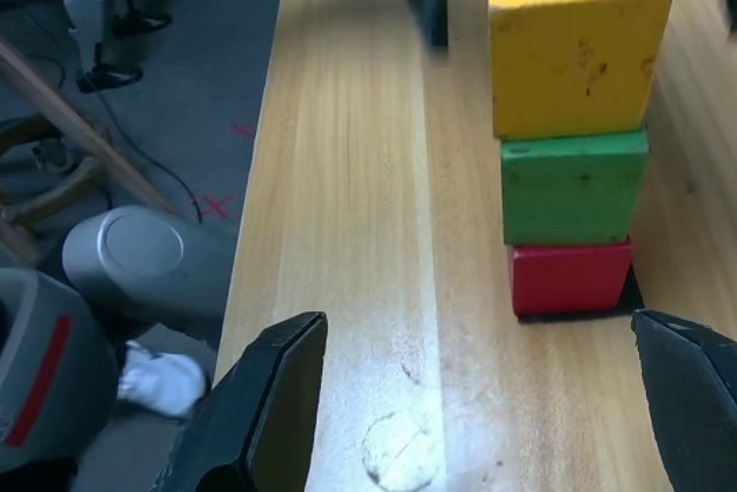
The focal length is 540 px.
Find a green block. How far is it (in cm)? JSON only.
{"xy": [575, 183], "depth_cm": 15.4}
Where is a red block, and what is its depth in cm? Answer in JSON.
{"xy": [572, 279], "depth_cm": 19.0}
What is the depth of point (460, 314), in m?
0.215
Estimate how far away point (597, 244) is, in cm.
17.7
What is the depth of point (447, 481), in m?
0.182
